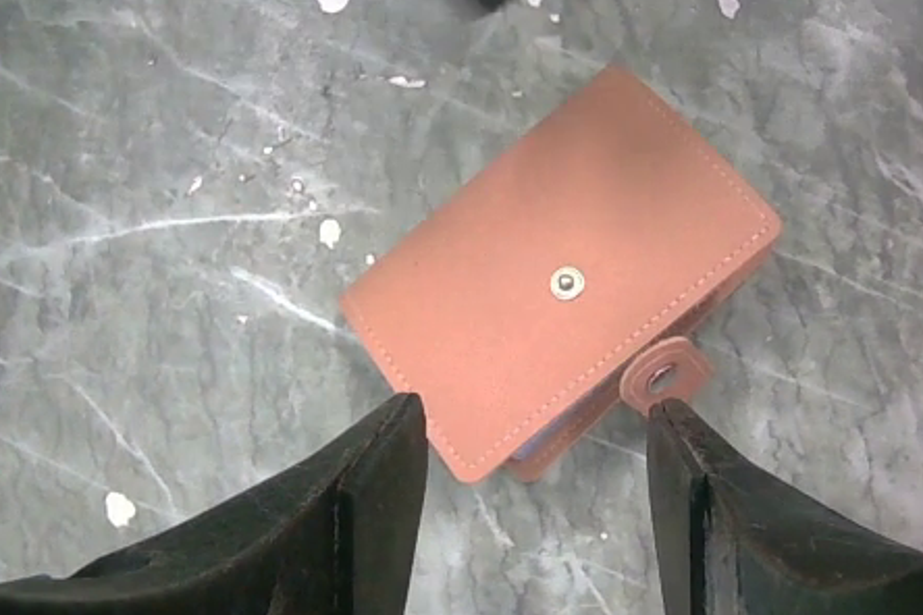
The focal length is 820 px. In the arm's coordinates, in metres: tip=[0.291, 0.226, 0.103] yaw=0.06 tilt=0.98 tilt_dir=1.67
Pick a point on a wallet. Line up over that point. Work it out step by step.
Wallet: pixel (543, 304)
Where the gripper would land: (566, 402)
Gap right in the image ≈ -0.006 m
Gap up in the image ≈ 0.025 m
Image right, in the arm's axes = (cos(yaw), sin(yaw)) = (cos(0.06), sin(0.06)) = (0.998, 0.060)
Image up, in the arm's axes = (-sin(yaw), cos(yaw)) = (-0.060, 0.998)
Move = gap right × image right + gap up × image up = -0.006 × (0.998, 0.060) + 0.025 × (-0.060, 0.998) = (-0.007, 0.025) m
Goal = tip + move = (0.291, 0.226) + (-0.007, 0.025) = (0.284, 0.251) m
Length of the move = √((-0.007)² + 0.025²) = 0.026 m
Lined up already (within 0.02 m)? 0.026 ≥ 0.02, so no
